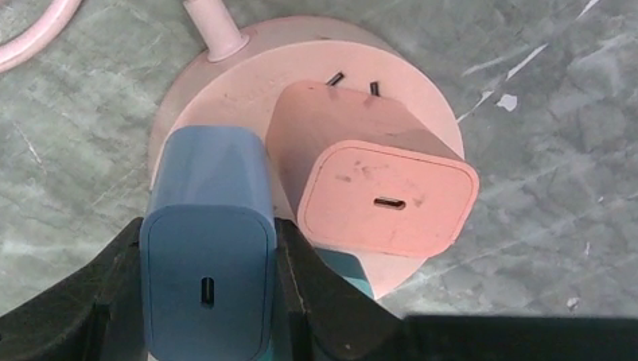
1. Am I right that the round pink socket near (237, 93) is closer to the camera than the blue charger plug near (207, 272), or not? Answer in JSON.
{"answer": false}
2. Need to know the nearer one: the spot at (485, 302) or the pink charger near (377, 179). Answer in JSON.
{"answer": "pink charger near (377, 179)"}
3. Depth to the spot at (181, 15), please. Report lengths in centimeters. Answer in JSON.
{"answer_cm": 17.6}
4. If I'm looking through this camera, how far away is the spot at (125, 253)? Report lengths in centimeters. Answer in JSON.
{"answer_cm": 11.3}
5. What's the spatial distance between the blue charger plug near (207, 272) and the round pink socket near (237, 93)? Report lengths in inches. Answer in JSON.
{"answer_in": 2.4}
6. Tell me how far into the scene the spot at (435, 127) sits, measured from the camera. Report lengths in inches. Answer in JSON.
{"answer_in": 7.2}
